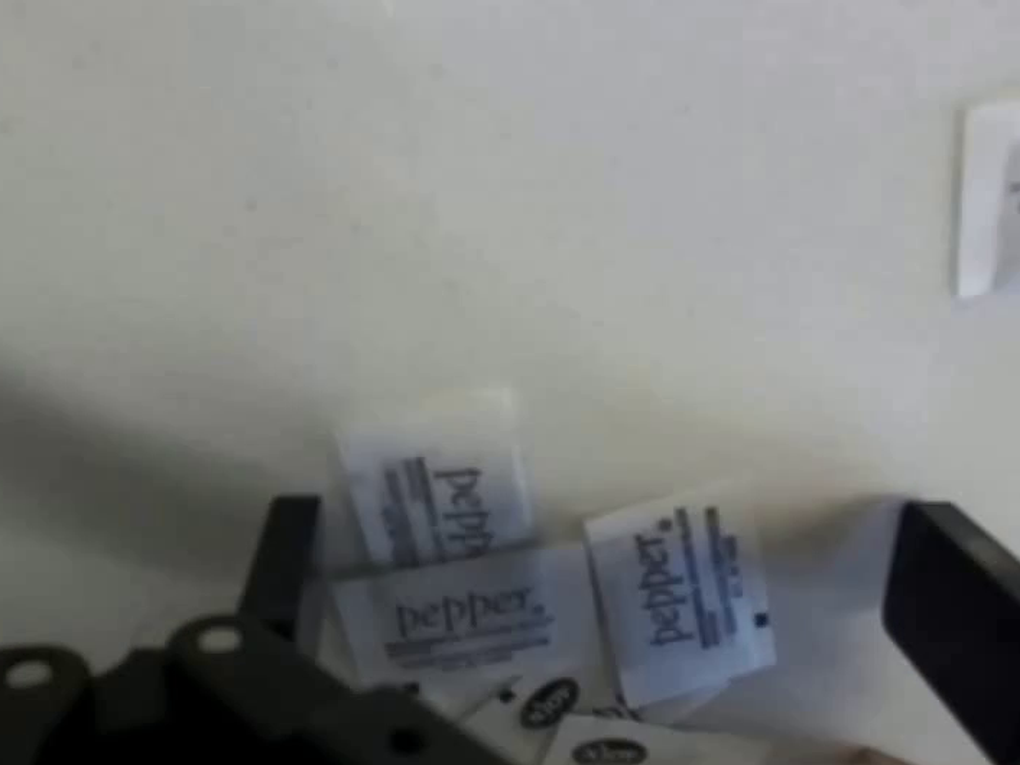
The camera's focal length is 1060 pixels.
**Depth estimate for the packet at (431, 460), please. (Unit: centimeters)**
Around 15.4 centimeters.

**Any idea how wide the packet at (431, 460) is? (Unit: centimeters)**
I'd estimate 2.6 centimeters.

